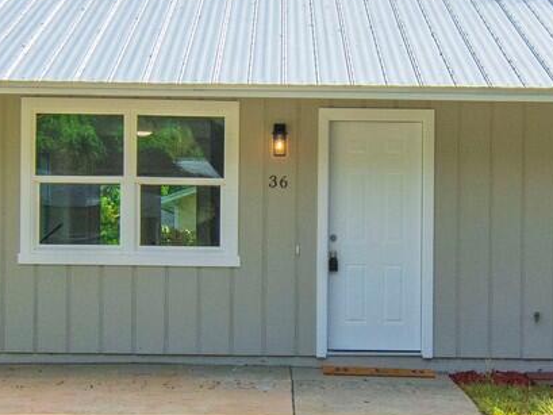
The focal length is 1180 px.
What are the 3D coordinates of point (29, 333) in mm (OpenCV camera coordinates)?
(-1932, 980, 9655)

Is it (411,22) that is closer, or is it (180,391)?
(180,391)

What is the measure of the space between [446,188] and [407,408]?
204 cm

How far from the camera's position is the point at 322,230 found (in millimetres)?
9466

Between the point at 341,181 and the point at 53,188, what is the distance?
228 cm

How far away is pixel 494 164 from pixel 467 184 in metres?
0.27

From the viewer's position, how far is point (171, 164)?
31.3ft

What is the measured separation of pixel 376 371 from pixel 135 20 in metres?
3.64

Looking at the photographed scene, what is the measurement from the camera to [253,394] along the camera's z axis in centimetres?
854

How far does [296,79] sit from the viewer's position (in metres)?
8.66

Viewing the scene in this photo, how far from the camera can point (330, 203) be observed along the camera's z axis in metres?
9.55

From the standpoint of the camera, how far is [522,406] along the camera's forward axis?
26.5ft

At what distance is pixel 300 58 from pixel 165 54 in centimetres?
106

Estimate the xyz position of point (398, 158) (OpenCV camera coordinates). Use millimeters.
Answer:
(982, -392, 9506)

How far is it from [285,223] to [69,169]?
1764 mm

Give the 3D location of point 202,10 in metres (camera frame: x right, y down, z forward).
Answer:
(-0.67, -1.78, 10.71)

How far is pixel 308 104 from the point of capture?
947cm

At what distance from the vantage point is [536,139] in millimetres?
9320

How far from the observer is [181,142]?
9536mm
